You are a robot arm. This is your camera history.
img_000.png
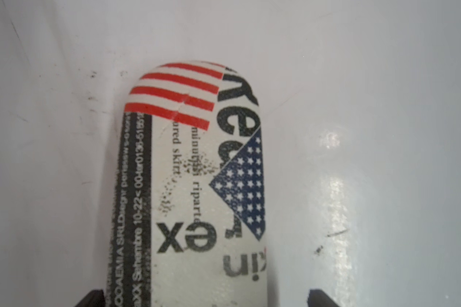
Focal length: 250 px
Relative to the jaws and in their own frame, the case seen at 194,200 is 0.2 inches left, 1.5 inches up and 0.5 inches forward.
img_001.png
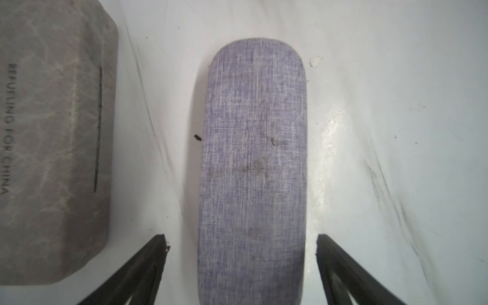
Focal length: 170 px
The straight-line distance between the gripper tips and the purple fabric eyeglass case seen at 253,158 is 1.8 inches.
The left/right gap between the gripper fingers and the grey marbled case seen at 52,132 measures 4.0 inches left.
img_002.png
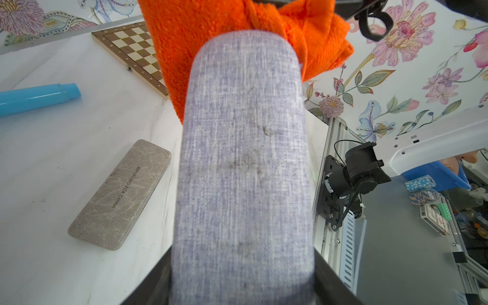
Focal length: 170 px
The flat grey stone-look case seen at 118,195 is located 9.8 inches from the end effector's fingertips.
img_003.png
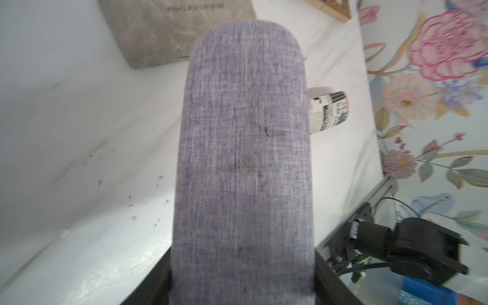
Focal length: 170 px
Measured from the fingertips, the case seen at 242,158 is 2.1 inches away.
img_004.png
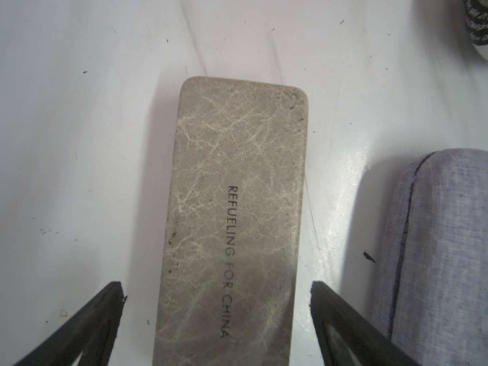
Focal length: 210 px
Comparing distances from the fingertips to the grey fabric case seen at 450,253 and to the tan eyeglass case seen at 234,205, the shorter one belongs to the tan eyeglass case.
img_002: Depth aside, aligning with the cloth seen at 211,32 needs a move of 0.6 inches left and 3.9 inches up.
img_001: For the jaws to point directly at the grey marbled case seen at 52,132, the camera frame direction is up.
